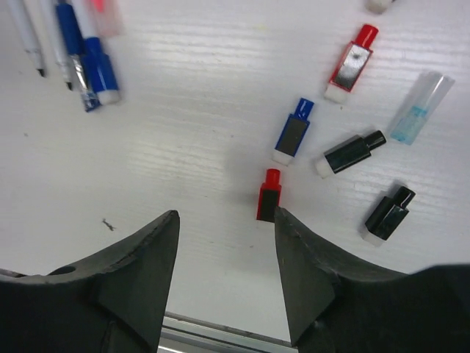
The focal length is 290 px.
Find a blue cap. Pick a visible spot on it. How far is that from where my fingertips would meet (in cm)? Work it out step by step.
Where the fingertips would meet: at (226, 216), depth ≈ 14.9 cm
Blue cap: at (304, 108), depth ≈ 16.7 cm
Forward = object depth − fingertip depth = 16.7 − 14.9 = 1.8 cm
Right of the fingertips ≈ 4.5 cm
Down from the fingertips ≈ -6.0 cm
Total distance = √(forward² + right² + down²) = √(1.8² + 4.5² + (-6.0)²) = 7.7 cm
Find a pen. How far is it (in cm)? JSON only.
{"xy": [20, 14], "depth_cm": 19.2}
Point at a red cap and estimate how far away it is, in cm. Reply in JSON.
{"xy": [368, 33], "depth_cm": 15.0}
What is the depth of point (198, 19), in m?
0.172
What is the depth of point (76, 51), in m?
0.184
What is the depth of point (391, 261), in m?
0.193
